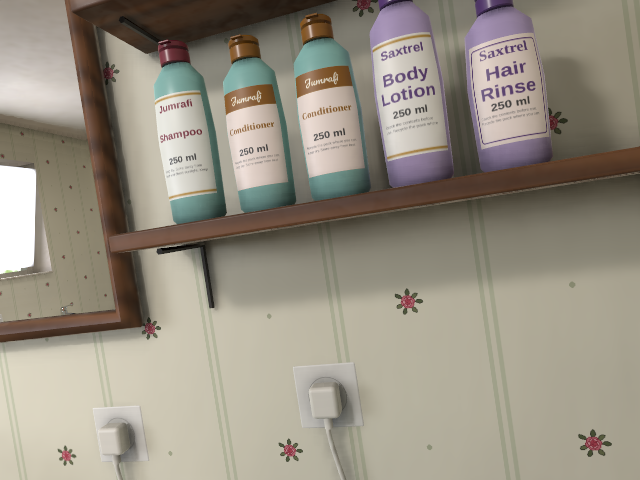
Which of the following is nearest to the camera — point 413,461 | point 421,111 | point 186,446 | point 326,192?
point 421,111

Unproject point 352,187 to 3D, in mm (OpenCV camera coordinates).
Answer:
(32, -51, 427)

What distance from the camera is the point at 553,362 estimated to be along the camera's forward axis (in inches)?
19.50

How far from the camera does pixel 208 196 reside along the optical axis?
466 mm

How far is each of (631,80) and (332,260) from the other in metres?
0.38

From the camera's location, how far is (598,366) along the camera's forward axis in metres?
0.48

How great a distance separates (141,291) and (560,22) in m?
0.61

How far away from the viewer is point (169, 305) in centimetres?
60.8

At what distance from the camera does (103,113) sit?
1.948ft

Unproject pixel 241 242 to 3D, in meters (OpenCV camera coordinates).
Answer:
(-0.103, 0.003, 0.577)

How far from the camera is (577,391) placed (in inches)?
19.34

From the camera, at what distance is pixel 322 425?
565 millimetres

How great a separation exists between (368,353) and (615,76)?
41.0cm

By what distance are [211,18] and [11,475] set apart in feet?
2.46

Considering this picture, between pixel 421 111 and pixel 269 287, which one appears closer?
pixel 421 111

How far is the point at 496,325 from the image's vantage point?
507mm

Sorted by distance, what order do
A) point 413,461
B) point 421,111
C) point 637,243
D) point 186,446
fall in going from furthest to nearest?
1. point 186,446
2. point 413,461
3. point 637,243
4. point 421,111

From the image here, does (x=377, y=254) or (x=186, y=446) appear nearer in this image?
(x=377, y=254)

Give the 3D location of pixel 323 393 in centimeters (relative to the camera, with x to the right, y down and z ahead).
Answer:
(0.4, 18.7, 53.6)

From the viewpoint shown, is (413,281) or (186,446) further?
(186,446)

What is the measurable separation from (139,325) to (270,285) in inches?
7.69

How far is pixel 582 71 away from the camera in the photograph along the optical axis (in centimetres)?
47.0

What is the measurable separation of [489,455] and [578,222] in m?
0.29
